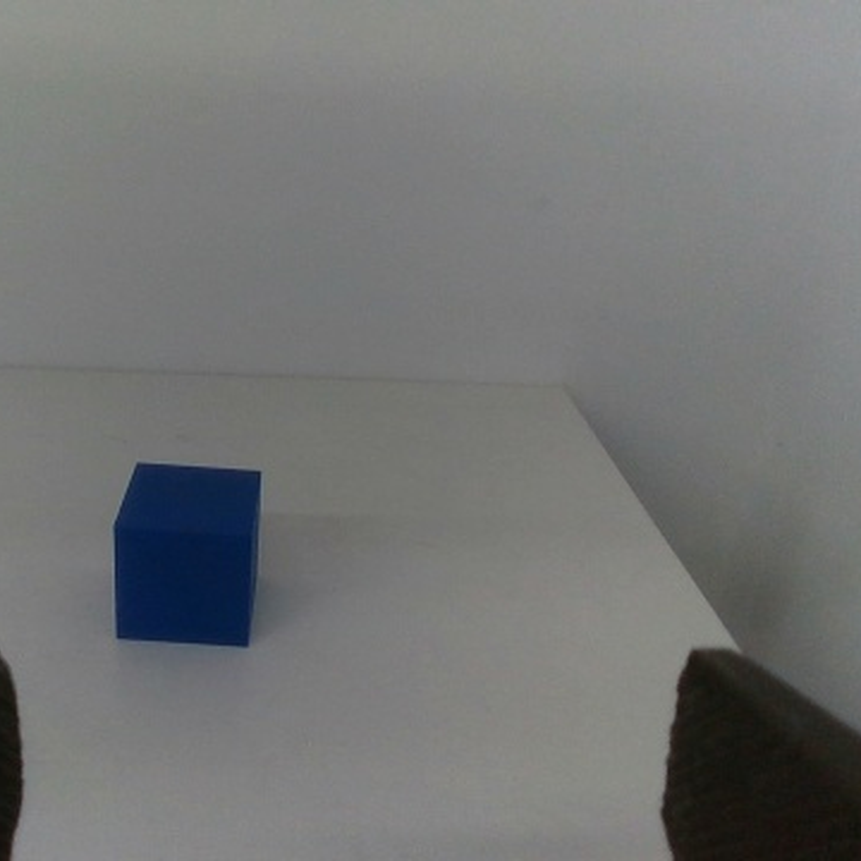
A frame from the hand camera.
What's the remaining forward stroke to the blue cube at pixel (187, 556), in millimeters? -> 255 millimeters
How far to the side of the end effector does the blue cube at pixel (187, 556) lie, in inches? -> Left by 1.8 inches
